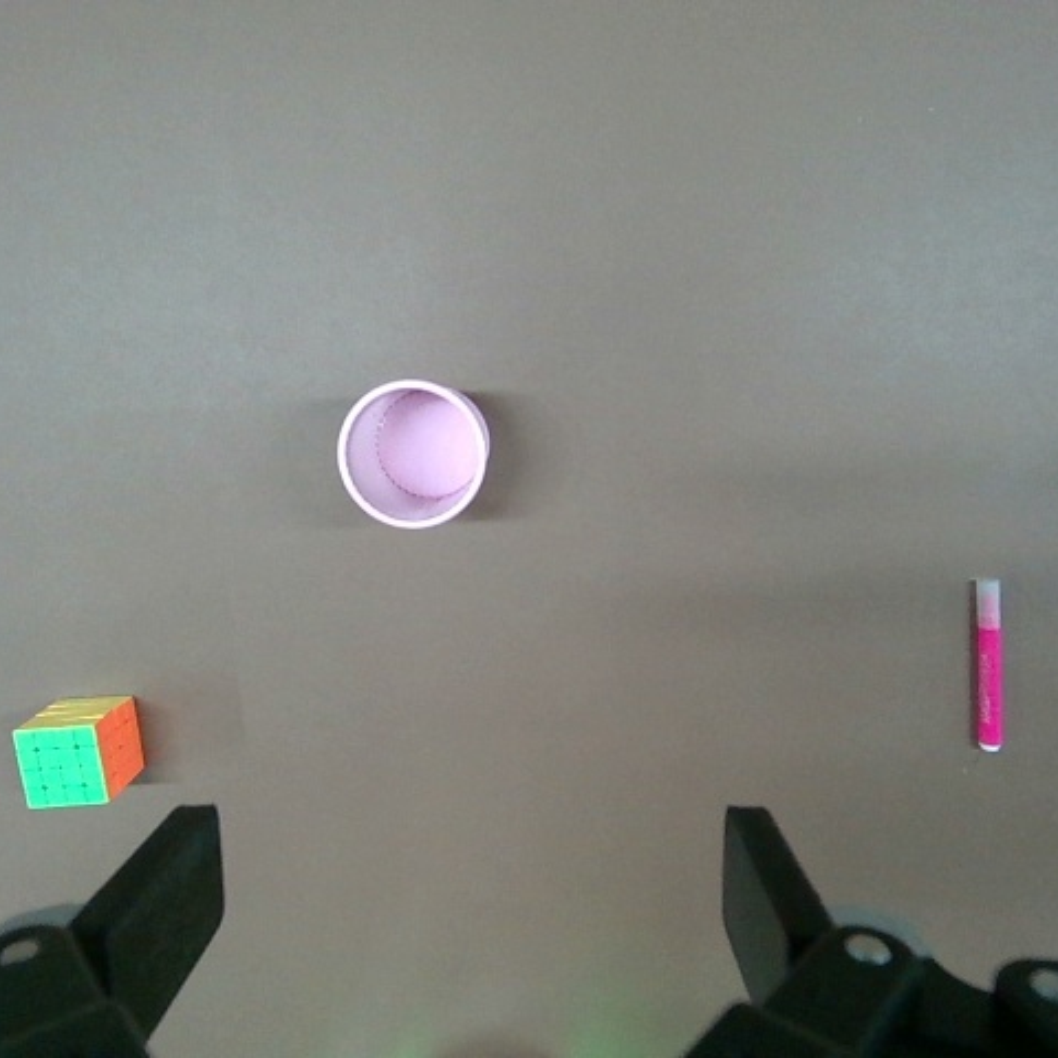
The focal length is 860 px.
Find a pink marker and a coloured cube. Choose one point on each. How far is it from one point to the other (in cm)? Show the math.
Pink marker: at (988, 589), depth ≈ 62.2 cm
Coloured cube: at (82, 748), depth ≈ 59.5 cm
Difference across the image ≈ 65.9 cm
Depth difference = 62.2 − 59.5 = 2.7 cm
Straight-line distance = √(difference across the image² + depth difference²) = √(65.9² + 2.7²) = 66.0 cm
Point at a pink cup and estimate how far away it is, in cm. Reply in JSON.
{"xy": [415, 441], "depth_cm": 60.7}
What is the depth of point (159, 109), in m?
0.58
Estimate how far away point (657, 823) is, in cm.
66.1
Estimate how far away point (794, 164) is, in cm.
57.6
